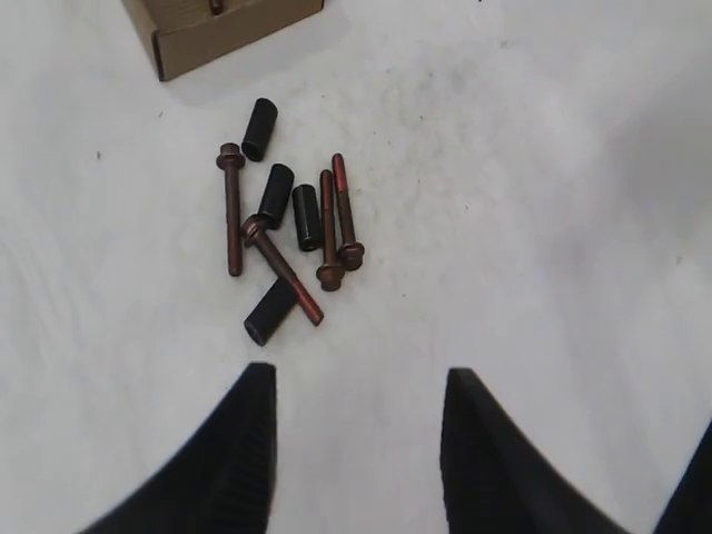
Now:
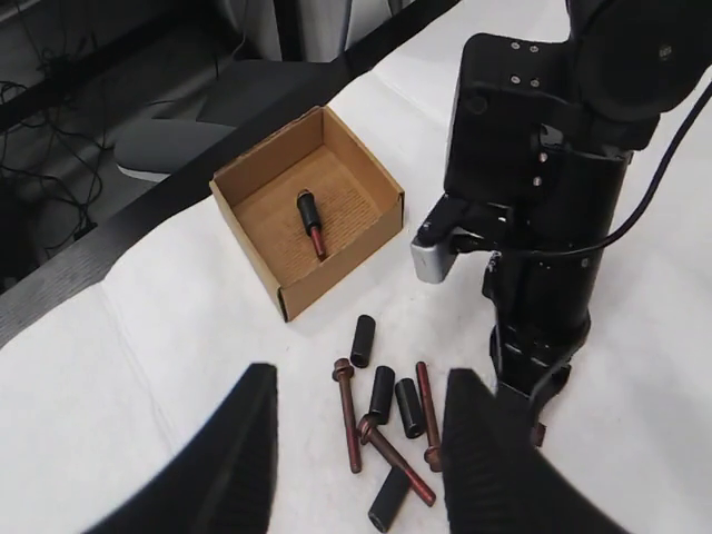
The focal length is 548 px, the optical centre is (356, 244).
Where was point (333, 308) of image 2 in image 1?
[226, 85]
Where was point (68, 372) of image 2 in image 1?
out of view
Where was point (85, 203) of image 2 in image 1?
out of view
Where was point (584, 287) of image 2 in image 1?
moved
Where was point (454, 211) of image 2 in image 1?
moved
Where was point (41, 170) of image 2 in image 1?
out of view
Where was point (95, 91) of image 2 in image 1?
out of view
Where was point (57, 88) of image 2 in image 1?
out of view
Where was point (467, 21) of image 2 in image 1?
out of view
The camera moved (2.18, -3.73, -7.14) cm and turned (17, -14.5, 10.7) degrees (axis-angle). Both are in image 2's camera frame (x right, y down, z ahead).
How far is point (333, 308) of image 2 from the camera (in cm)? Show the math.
In image 1: (226, 85)
Lens distortion: small
With the camera's turn undone = (226, 85) rotated by (-17, 14.5, -10.7) degrees = (359, 266)
Disparity in y = 266 - 308 = -42 px
Pixels from centre = 266 - 244 = 22 px
Depth = (focal length × move down - pixels from centre × move ahead) / disparity = (548 × (-3.73) - 22 × (-7.14)) / (-42) = (-2044.04 - (-157.08)) / (-42) = -1886.96 / (-42) = 44.9 cm
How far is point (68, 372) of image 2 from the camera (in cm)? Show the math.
In image 1: out of view, so can't triangulate
Depth by eye ≈ 45.0 cm
